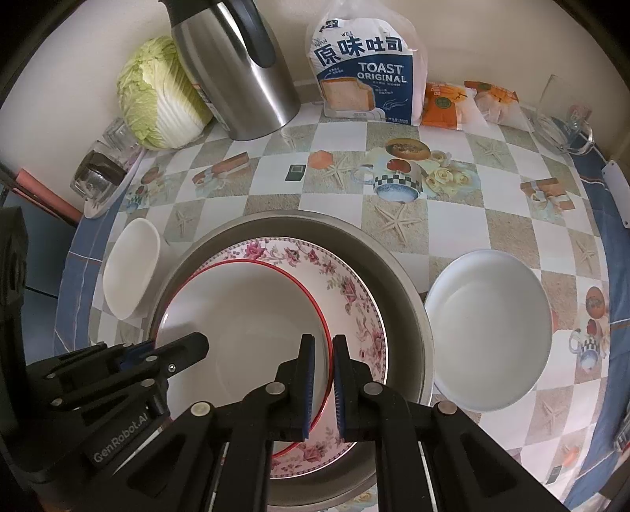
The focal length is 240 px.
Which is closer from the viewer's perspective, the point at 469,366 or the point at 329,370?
the point at 329,370

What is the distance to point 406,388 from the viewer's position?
132 millimetres

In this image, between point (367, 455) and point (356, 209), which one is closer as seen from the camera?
point (367, 455)

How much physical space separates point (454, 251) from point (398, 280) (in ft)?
0.308

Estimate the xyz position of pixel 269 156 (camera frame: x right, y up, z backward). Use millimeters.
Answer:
(-64, 158, -282)

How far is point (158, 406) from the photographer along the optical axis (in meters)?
0.078

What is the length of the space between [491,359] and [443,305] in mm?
65

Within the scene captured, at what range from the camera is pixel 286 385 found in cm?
8.1

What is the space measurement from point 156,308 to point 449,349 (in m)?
0.255

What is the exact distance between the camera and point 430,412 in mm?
68

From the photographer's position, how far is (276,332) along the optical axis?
15.8 centimetres

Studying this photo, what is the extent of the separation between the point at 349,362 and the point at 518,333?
15.4 centimetres

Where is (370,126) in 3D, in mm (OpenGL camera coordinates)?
(66, 197, -265)

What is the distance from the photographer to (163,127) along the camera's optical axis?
26.5cm

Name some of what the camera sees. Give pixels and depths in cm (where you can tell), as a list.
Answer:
- toast bread bag (366, 75): 19.4 cm
- napa cabbage (158, 95)
- steel thermos jug (244, 79): 21.3 cm
- round white bowl (488, 331): 15.7 cm

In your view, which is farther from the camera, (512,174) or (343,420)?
(512,174)

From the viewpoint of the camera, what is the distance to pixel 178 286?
194 mm

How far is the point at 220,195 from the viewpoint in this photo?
11.07 inches
